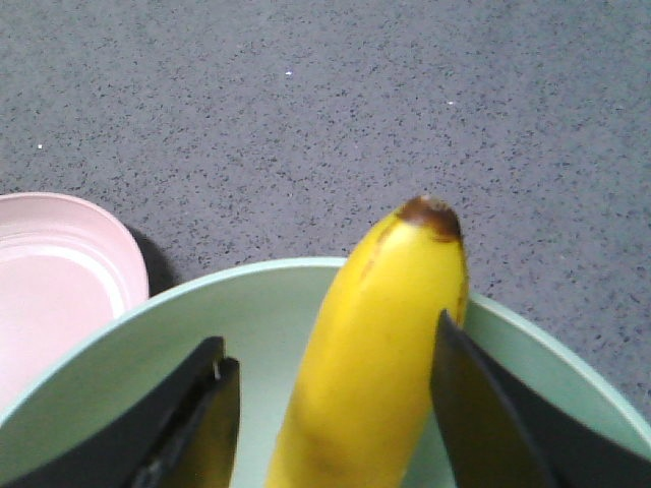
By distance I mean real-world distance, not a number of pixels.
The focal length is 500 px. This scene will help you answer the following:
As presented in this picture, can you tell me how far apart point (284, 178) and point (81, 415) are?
0.193m

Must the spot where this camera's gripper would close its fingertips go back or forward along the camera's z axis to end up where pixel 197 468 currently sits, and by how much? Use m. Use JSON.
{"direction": "back", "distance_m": 0.029}

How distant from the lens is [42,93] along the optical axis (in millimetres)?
409

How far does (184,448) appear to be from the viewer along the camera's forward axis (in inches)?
3.20

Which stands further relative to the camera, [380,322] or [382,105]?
[382,105]

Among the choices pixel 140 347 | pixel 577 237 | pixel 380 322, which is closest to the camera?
pixel 380 322

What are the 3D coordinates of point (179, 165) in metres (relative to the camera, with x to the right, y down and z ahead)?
(-0.096, -0.045, 0.337)

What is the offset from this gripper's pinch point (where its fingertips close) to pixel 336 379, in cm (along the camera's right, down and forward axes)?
(0.0, 0.6, 1.2)

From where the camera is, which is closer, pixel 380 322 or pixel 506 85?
pixel 380 322

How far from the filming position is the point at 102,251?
0.282 metres

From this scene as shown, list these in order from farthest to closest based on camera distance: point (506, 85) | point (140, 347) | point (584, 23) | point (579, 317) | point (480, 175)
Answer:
point (584, 23), point (506, 85), point (480, 175), point (579, 317), point (140, 347)

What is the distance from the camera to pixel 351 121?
34.4 cm

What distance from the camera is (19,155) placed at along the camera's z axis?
364 millimetres

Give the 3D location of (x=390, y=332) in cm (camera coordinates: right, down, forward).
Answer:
(1.7, 2.5, 12.4)

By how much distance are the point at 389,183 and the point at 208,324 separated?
0.559 feet

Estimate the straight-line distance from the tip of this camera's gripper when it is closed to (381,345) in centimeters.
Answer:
1.5

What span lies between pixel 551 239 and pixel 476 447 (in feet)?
0.682

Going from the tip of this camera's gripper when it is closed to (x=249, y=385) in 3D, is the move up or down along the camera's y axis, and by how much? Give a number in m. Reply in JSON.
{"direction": "down", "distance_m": 0.025}

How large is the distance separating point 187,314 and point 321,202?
153 millimetres

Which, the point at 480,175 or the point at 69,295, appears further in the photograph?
the point at 480,175

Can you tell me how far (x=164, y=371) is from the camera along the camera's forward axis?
0.170 m

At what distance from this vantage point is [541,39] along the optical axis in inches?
14.66

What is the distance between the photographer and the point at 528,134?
317 mm

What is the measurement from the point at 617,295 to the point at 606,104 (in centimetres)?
14.3

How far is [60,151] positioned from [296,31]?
207 mm

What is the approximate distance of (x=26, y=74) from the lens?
1.405ft

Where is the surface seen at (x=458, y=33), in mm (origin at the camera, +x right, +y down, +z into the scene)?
(105, -154, 390)
